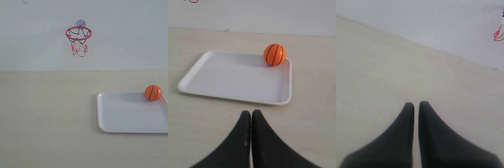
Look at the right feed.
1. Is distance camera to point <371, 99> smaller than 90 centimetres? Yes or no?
Yes.
